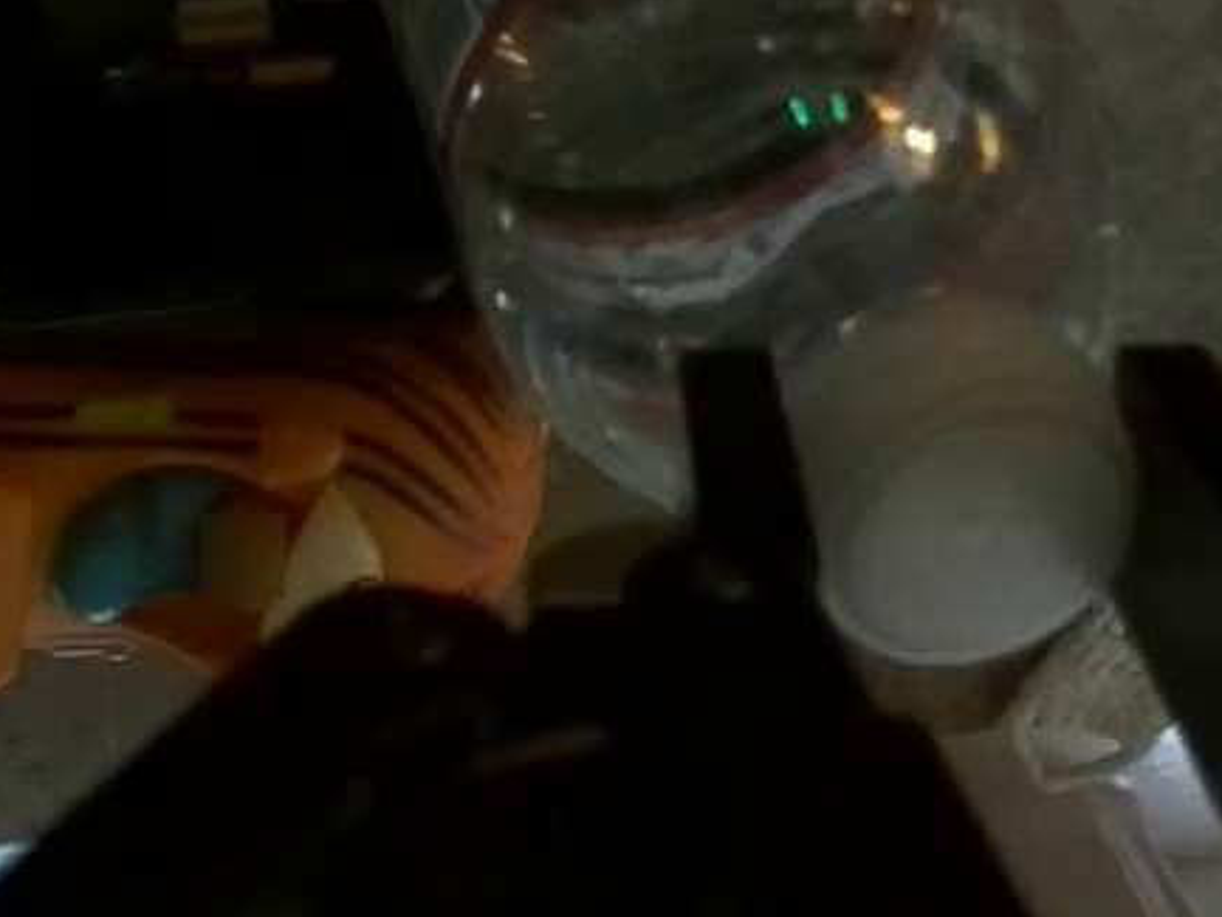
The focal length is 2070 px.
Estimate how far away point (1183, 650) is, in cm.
14.9
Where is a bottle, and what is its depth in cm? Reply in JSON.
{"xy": [743, 60], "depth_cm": 18.8}
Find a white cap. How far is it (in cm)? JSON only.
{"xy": [969, 461], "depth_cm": 15.8}
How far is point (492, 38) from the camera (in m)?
0.204
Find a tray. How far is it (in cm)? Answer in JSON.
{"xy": [215, 201], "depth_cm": 33.3}
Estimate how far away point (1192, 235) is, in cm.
43.3
